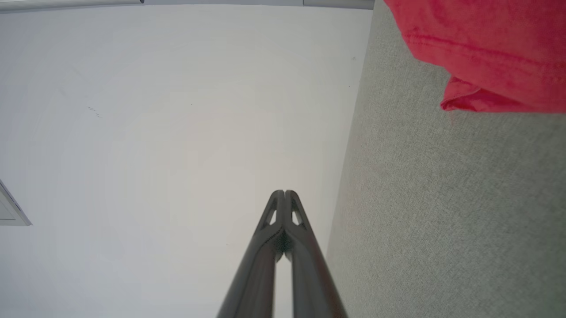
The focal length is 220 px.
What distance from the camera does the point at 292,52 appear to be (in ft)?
1.85

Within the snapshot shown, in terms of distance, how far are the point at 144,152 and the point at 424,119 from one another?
638 millimetres

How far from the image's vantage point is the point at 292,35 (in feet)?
1.81

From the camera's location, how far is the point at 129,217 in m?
0.64

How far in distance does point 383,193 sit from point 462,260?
10.5 centimetres

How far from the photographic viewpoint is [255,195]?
0.65m

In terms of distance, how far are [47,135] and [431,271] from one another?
83.7 cm

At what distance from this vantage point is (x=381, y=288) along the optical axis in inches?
9.44

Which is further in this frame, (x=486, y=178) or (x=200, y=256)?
(x=200, y=256)

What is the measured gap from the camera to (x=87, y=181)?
59.1 cm

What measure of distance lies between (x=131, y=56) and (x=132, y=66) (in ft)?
0.07

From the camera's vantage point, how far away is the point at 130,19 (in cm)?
47.0

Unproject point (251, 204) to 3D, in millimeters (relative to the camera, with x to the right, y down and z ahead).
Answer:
(-97, 89, 660)

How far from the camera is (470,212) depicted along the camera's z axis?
13.6 cm

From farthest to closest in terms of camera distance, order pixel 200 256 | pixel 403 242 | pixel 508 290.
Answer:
pixel 200 256 → pixel 403 242 → pixel 508 290

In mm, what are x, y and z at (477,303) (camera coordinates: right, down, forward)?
(122, 81, 130)

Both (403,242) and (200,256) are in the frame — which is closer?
(403,242)

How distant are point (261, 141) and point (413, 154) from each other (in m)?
0.46

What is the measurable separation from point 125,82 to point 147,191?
29.1 centimetres

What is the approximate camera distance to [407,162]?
0.20 meters

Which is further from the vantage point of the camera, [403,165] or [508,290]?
[403,165]

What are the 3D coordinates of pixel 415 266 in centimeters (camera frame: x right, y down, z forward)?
(11.5, 7.9, 18.5)

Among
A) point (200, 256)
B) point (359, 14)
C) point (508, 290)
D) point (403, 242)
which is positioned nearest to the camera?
point (508, 290)
